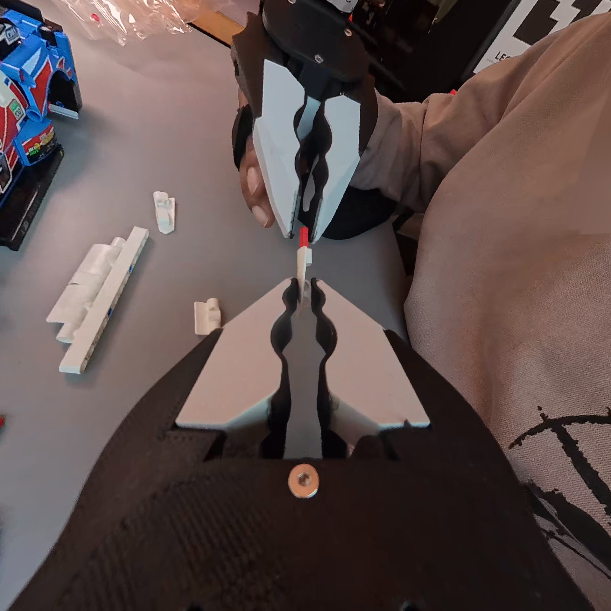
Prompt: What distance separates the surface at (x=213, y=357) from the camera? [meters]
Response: Approx. 0.083 m.

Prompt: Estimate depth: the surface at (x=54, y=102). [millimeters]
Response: Approx. 208 mm.

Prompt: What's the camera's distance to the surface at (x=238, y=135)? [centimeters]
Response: Approx. 16.8 cm.

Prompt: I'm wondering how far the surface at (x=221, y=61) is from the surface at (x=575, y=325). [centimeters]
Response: Approx. 54.7 cm.

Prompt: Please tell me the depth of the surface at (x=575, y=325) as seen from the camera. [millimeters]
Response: Approx. 153 mm.

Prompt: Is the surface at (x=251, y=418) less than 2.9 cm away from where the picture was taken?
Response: No.

